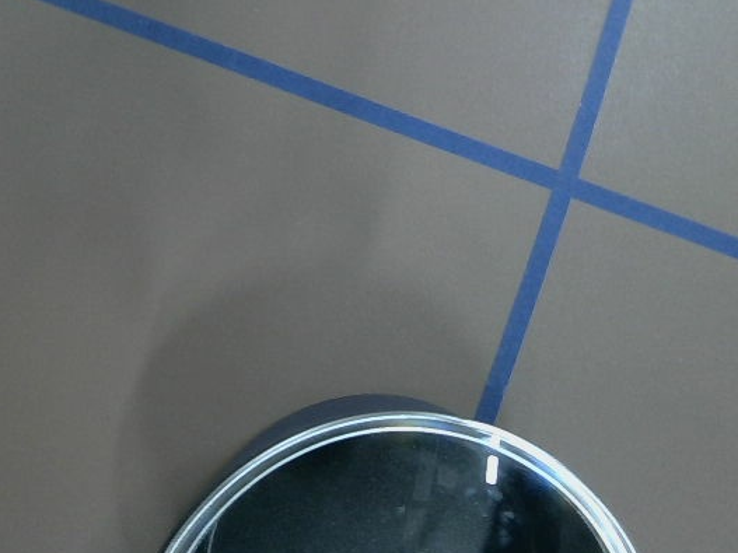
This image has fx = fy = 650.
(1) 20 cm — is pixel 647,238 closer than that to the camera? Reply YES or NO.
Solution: NO
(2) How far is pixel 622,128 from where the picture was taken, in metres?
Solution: Roughly 0.32 m
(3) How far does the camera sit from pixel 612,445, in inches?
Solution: Roughly 12 in
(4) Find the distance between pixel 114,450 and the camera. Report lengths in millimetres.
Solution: Roughly 288 mm
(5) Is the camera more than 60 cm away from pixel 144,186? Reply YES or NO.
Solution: NO
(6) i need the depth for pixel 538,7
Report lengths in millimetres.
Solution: Roughly 314 mm
